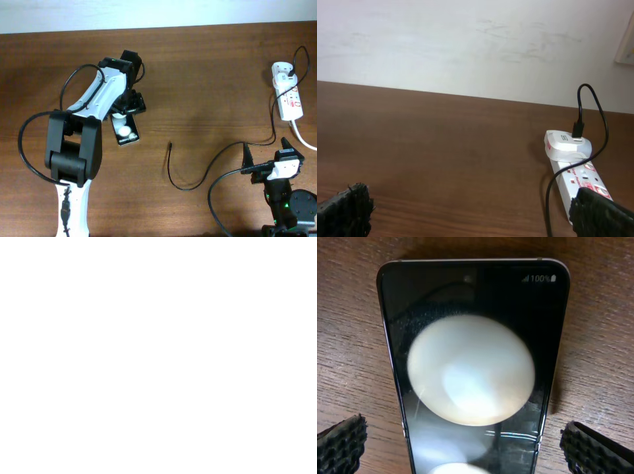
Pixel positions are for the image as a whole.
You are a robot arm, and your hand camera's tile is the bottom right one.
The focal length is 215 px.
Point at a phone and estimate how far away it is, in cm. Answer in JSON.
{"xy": [471, 369], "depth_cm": 8.9}
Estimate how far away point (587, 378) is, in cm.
9.7
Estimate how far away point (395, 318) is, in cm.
9.0
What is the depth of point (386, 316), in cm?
9.0
